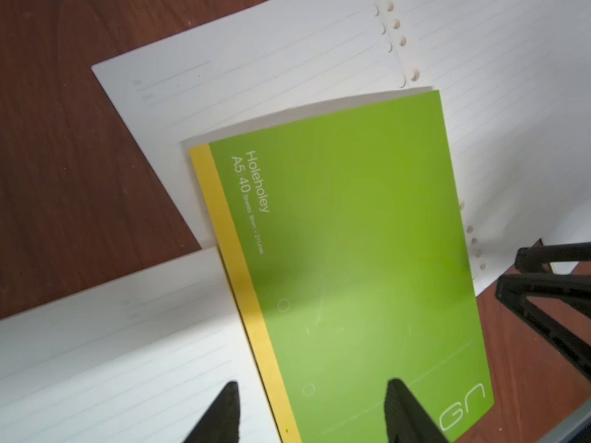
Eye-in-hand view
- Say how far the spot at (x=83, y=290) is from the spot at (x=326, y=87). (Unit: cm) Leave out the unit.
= 14.9
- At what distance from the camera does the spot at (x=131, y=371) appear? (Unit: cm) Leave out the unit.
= 13.9
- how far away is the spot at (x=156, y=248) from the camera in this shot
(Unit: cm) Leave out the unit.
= 14.0
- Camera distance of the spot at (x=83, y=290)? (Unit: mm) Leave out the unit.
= 134
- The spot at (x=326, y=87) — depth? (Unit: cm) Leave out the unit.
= 15.7
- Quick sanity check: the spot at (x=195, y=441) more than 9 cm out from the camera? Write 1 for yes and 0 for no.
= 0
